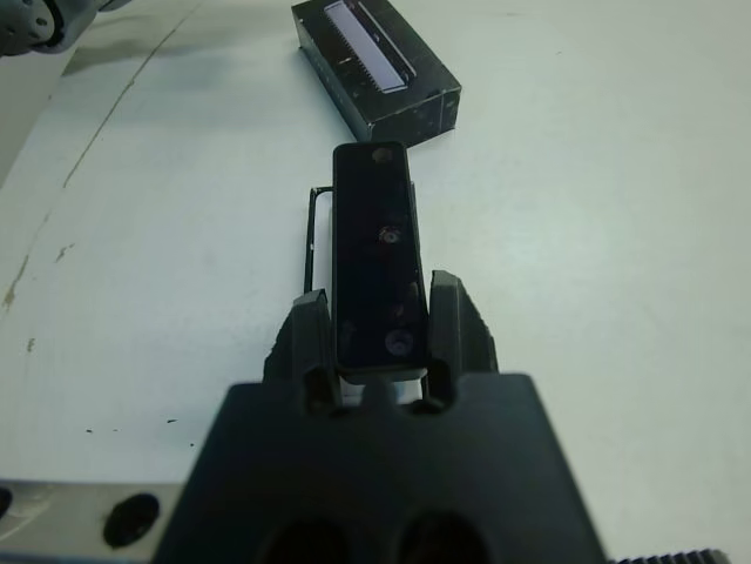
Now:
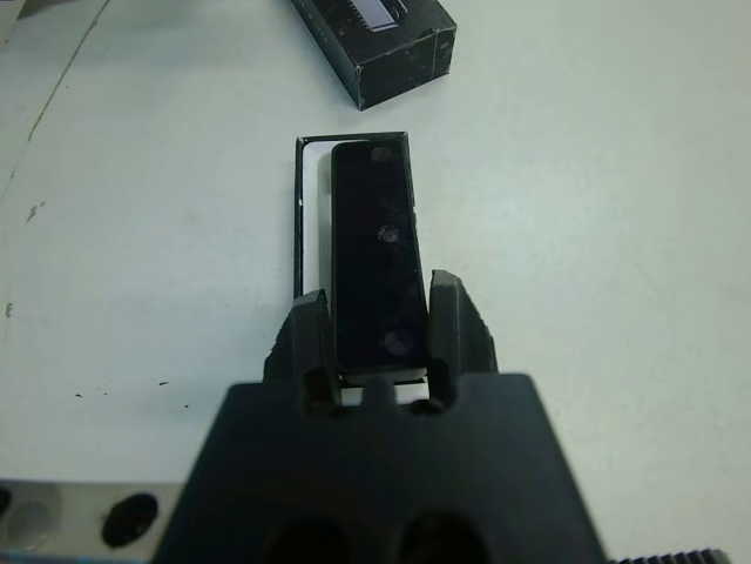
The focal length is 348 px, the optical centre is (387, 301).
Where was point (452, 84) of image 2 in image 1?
[458, 138]
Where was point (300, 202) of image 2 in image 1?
[312, 246]
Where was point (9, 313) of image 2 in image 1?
[31, 348]
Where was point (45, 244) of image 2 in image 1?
[71, 283]
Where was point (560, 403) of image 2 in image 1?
[572, 449]
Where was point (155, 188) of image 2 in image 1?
[178, 232]
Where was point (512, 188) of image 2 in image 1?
[516, 232]
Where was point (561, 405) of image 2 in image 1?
[573, 452]
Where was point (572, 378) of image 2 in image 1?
[583, 423]
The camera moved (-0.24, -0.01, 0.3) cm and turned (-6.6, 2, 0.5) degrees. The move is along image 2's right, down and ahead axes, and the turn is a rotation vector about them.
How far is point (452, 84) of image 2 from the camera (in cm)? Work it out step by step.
Same point in image 1: (458, 138)
Lens distortion: small
Without the rotation = (458, 138) rotated by (6.6, -2, -0.5) degrees = (448, 87)
Parallax in x = 448 - 452 = -4 px, too small to triangulate
Estimated depth ~ 18.4 cm
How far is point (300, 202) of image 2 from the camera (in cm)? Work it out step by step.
Same point in image 1: (312, 246)
Lens distortion: small
Without the rotation = (312, 246) rotated by (6.6, -2, -0.5) degrees = (296, 204)
Parallax in x = 296 - 300 = -4 px, too small to triangulate
Estimated depth ~ 14.3 cm
